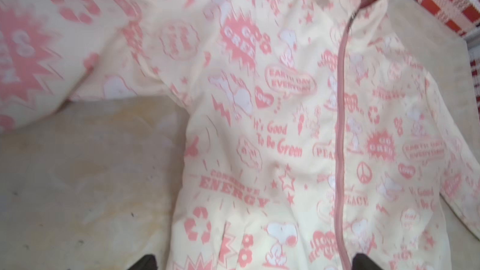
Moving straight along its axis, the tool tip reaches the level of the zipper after 16.3 centimeters.
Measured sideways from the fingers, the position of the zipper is 11.7 centimeters to the right.
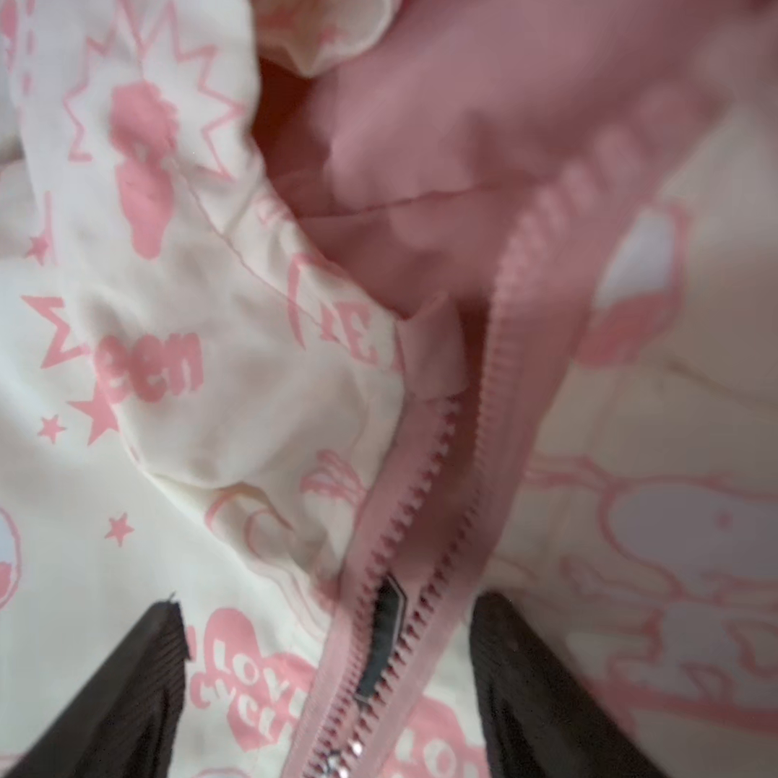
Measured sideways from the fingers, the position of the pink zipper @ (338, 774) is 0.4 centimeters to the right.
